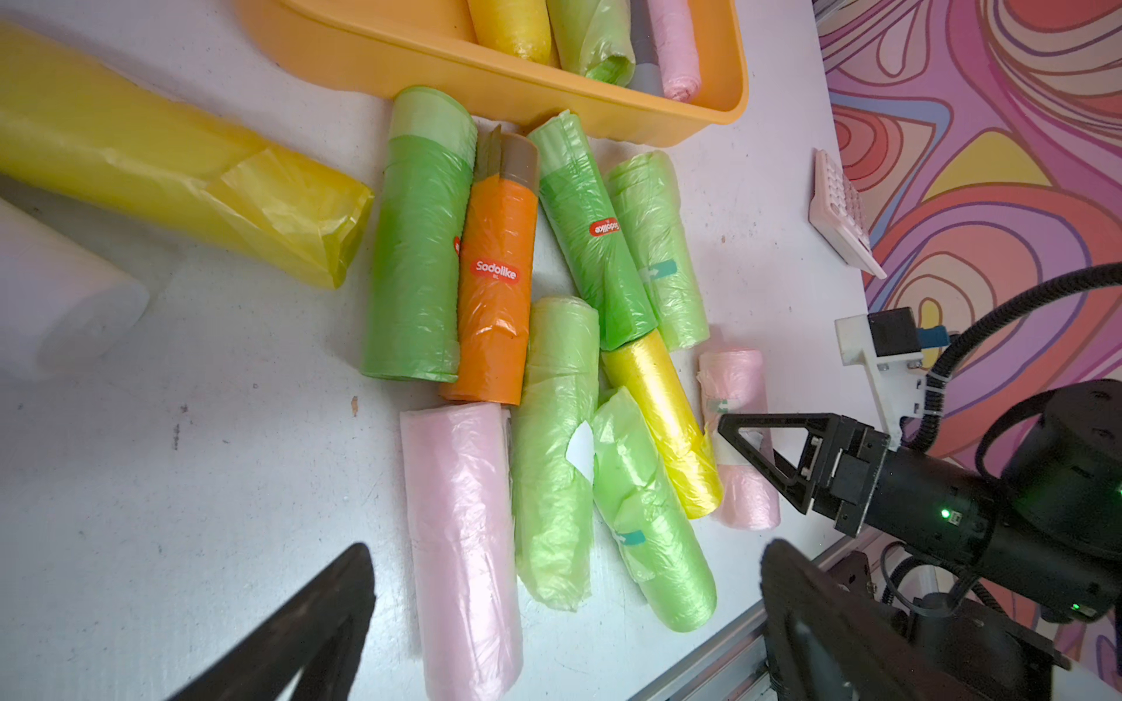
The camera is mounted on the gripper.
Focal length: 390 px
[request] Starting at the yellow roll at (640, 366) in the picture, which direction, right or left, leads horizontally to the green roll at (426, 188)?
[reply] left
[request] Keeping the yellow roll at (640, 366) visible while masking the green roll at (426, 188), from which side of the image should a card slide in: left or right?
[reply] left
